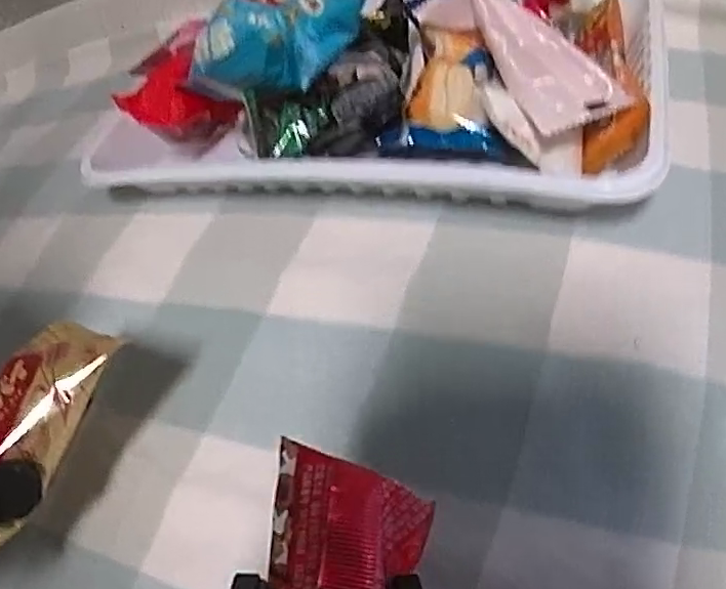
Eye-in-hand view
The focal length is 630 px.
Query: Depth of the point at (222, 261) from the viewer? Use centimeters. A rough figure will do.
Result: ~27 cm
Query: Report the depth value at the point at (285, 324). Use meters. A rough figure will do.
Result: ~0.23 m
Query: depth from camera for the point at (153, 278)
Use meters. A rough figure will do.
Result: ~0.27 m
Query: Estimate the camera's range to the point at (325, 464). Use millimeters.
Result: ~118 mm
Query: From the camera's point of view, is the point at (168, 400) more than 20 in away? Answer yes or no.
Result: No
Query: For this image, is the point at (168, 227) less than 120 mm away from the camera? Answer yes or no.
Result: No
